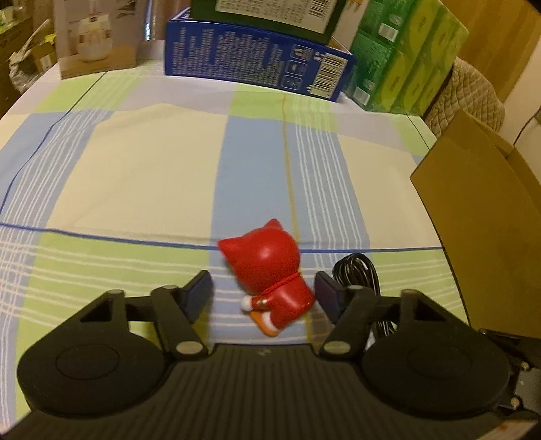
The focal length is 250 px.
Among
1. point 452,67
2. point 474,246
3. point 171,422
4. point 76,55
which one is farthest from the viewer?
point 452,67

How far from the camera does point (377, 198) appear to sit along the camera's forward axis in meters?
0.265

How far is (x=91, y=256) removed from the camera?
0.154m

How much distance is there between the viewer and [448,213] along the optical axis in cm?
24.2

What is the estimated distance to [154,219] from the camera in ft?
0.609

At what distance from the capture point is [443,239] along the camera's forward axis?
0.814 ft

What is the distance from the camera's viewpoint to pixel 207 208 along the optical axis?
0.669 ft

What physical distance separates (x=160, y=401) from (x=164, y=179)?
19.5 centimetres

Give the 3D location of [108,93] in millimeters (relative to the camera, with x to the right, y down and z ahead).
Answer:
(-209, -164, 262)

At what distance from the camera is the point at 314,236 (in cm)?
21.5

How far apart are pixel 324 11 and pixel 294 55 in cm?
8.2

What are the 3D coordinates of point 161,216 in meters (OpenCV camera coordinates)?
(-0.081, 0.000, 0.189)

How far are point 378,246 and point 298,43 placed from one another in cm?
28.5

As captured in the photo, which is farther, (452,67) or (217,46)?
(452,67)

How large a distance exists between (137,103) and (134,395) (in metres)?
0.312

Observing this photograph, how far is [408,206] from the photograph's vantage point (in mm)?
273

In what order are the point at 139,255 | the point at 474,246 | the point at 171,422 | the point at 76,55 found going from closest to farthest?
the point at 171,422
the point at 139,255
the point at 474,246
the point at 76,55

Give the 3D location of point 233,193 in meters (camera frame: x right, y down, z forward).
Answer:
(-0.027, -0.020, 0.219)

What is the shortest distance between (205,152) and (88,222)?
0.129 metres

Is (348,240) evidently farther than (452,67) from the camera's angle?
No

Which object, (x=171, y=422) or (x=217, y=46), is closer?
(x=171, y=422)

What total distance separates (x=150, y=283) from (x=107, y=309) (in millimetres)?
81

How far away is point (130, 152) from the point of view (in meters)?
0.216
